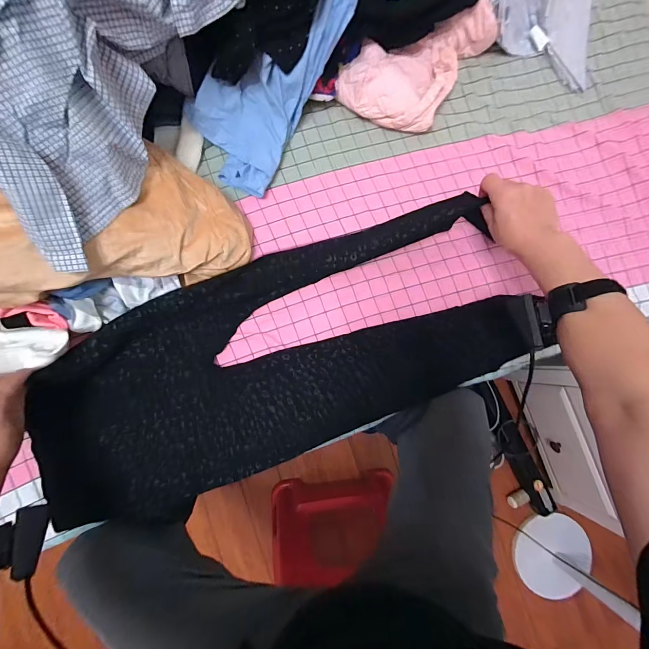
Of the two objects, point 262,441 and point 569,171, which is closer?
point 262,441

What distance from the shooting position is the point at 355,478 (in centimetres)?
105.2

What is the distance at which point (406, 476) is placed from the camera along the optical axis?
0.56 metres

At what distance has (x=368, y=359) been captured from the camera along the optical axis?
56.4cm

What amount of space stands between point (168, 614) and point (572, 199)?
39.25 inches

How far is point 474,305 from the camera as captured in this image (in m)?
0.57

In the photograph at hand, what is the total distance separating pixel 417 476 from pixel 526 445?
2.449 ft

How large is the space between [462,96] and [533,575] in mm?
1342

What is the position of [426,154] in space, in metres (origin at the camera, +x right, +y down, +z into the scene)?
(0.198, -0.328, 0.630)

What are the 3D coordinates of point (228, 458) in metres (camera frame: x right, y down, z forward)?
(-0.157, 0.218, 0.531)

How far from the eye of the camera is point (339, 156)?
621 mm

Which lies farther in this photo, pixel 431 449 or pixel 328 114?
pixel 328 114

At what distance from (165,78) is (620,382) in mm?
722

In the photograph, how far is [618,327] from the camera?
0.33 meters

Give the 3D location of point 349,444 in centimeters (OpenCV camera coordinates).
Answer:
(8.1, 39.1, 106.1)

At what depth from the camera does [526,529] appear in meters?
1.04

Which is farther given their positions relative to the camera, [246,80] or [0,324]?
[246,80]

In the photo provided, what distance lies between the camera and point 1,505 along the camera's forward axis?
1.592 feet

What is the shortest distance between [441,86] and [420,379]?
1.766 ft

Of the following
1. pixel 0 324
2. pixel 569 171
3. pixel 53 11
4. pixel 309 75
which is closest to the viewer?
pixel 53 11

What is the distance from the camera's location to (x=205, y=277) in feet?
1.79

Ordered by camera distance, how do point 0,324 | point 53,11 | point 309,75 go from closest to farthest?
point 53,11
point 0,324
point 309,75

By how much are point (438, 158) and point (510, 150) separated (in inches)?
5.42
